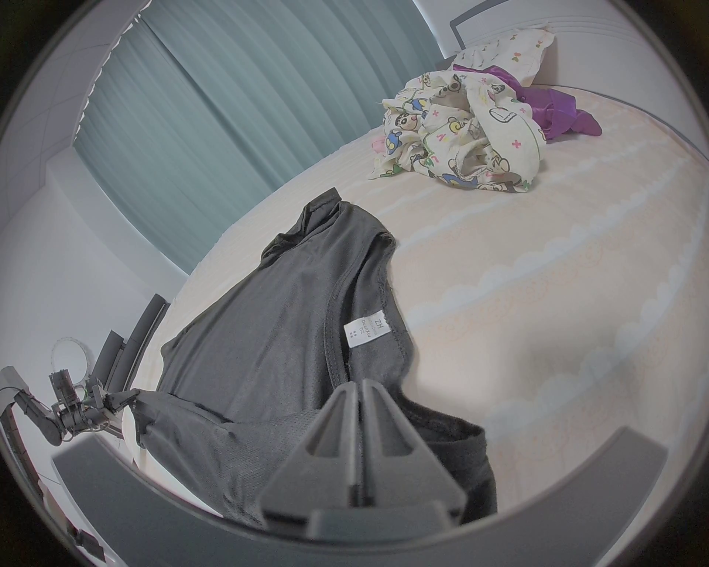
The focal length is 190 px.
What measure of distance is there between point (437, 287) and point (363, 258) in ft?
0.239

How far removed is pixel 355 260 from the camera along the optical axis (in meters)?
0.181

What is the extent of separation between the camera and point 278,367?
153 millimetres

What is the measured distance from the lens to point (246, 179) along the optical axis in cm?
133.7

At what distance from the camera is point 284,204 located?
605mm

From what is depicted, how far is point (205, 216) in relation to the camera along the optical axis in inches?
59.76

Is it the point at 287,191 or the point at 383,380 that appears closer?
the point at 383,380

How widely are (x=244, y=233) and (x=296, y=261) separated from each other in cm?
59.0

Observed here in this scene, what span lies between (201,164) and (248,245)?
4.863ft

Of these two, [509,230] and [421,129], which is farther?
[421,129]

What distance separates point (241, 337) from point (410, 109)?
383mm

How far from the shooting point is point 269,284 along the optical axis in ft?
0.848

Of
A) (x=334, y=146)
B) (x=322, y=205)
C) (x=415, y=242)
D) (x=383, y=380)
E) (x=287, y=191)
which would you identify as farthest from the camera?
(x=334, y=146)

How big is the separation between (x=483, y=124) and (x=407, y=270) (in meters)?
0.157

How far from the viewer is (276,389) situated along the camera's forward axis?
139mm

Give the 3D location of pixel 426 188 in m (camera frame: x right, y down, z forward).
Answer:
(0.093, -0.121, 0.221)

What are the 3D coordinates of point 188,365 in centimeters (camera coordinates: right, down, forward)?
(-29.1, 14.4, 25.4)

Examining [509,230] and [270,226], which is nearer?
[509,230]

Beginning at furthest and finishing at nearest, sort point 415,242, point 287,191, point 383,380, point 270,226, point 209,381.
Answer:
point 287,191
point 270,226
point 209,381
point 415,242
point 383,380

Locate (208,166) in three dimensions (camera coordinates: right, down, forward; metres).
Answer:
(-1.213, -0.976, 1.199)

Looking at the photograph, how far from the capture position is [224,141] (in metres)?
1.088

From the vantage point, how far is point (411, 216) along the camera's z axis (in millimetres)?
199

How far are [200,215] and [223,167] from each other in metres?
0.580
